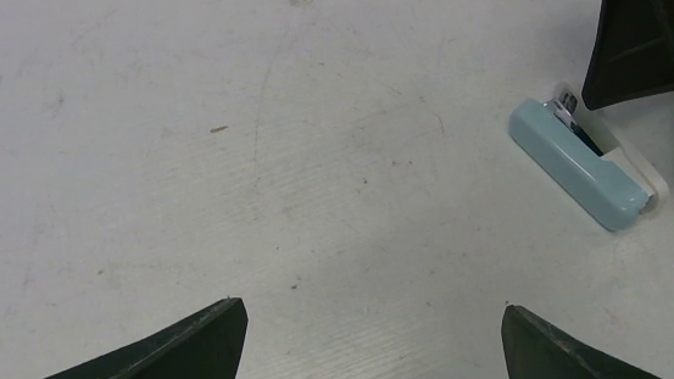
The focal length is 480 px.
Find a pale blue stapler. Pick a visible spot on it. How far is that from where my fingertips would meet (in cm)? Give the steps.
Where the fingertips would meet: pixel (371, 314), depth: about 14.9 cm
Pale blue stapler: pixel (600, 168), depth: about 29.1 cm
Ahead = object depth - fingertip depth = 29.1 - 14.9 = 14.2 cm
Right of the fingertips: about 13.5 cm
Down from the fingertips: about -7.2 cm
Straight-line distance = sqrt(ahead^2 + right^2 + down^2) = sqrt(14.2^2 + 13.5^2 + (-7.2)^2) = 20.9 cm
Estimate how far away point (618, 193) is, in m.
0.286
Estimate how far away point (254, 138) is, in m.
0.335
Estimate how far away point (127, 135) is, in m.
0.337
